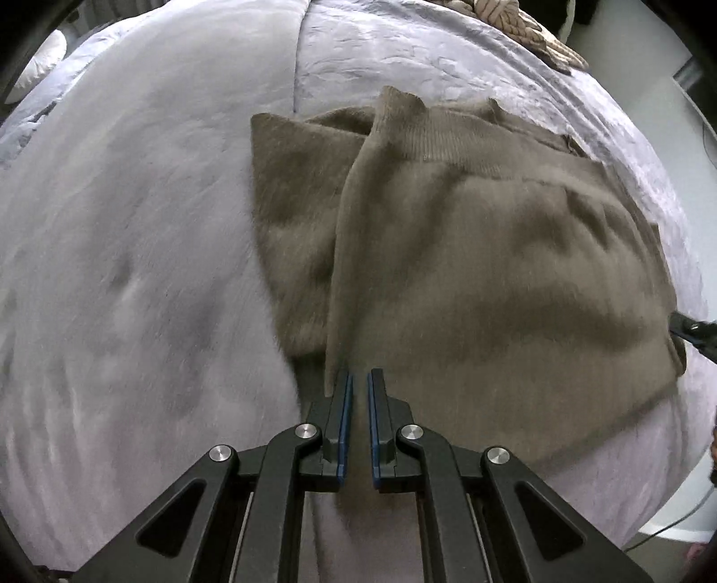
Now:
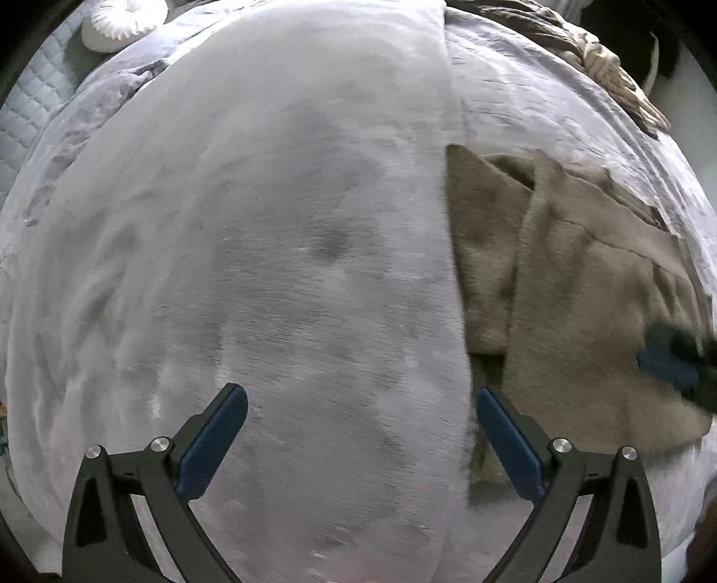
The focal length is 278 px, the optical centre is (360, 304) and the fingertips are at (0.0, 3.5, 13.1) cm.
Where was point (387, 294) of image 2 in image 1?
[177, 308]
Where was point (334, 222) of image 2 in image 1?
[125, 243]
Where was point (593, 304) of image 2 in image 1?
[471, 256]
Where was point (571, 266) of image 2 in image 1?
[427, 215]
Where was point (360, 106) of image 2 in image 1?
[169, 108]
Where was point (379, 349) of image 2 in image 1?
[171, 371]
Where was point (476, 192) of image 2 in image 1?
[280, 161]
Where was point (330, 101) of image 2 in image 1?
[145, 112]
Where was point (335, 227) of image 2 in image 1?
[126, 249]
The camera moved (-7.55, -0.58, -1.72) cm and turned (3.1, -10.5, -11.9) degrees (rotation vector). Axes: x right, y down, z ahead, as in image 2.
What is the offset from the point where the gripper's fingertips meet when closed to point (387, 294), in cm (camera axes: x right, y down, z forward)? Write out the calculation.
Same point in image 1: (177, 308)
Lens distortion: too large to triangulate
Depth ≈ 14.9 cm
Right of the camera = (x − centre x) × depth / focal length = (387 − 360) × 14.9 / 278 = 1.4 cm
Down from the camera = (y − centre y) × depth / focal length = (294 − 304) × 14.9 / 278 = -0.5 cm
Offset = (right, down, depth) − fingertips = (1.4, -0.5, 14.9) − (0.0, 3.5, 13.1) = (1.4, -4.0, 1.8) cm
Would closing now pinch that exact spot? no
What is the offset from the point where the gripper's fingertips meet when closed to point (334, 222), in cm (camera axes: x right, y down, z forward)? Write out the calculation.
Same point in image 1: (125, 243)
Lens distortion: too large to triangulate
Depth ≈ 15.8 cm
Right of the camera = (x − centre x) × depth / focal length = (334 − 360) × 15.8 / 278 = -1.5 cm
Down from the camera = (y − centre y) × depth / focal length = (222 − 304) × 15.8 / 278 = -4.7 cm
Offset = (right, down, depth) − fingertips = (-1.5, -4.7, 15.8) − (0.0, 3.5, 13.1) = (-1.5, -8.2, 2.7) cm
Would closing now pinch that exact spot? no
